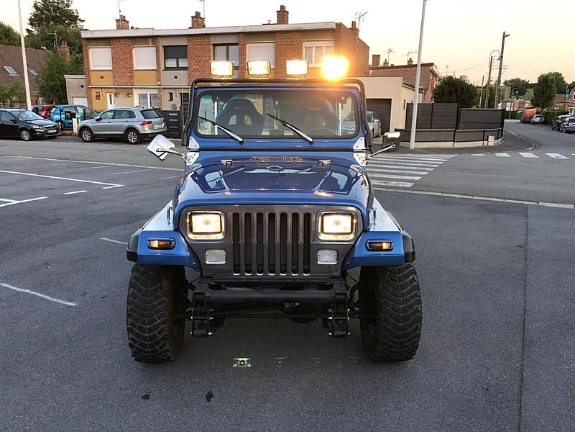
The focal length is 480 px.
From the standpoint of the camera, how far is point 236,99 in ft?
14.1

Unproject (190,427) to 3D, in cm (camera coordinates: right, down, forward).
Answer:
(-55, 120, 272)

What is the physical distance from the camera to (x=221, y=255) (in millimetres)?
2951

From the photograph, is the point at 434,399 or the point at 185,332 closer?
the point at 434,399

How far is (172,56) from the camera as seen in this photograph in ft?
105

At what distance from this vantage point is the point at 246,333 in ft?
12.7

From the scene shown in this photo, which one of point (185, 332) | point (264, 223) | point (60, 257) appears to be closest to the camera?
point (264, 223)

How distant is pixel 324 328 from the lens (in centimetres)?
395

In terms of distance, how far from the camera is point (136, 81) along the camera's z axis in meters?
33.0

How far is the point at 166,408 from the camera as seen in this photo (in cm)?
289

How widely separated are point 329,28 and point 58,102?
86.8ft

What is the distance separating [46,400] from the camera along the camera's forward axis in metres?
2.95

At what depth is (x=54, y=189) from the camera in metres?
10.4

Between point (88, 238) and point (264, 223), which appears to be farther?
point (88, 238)

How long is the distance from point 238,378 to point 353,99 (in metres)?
2.63

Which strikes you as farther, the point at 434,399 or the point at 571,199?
the point at 571,199

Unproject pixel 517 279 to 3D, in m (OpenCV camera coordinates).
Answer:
(2.49, 0.69, 5.18)

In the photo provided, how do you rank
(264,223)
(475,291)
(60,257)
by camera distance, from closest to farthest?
(264,223)
(475,291)
(60,257)

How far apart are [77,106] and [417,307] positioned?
29312 millimetres

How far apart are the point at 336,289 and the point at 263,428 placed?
35.2 inches

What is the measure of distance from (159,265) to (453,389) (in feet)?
6.81

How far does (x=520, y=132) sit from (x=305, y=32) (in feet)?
70.7

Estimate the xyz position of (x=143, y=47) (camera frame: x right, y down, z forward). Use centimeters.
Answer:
(-977, -1143, 3238)
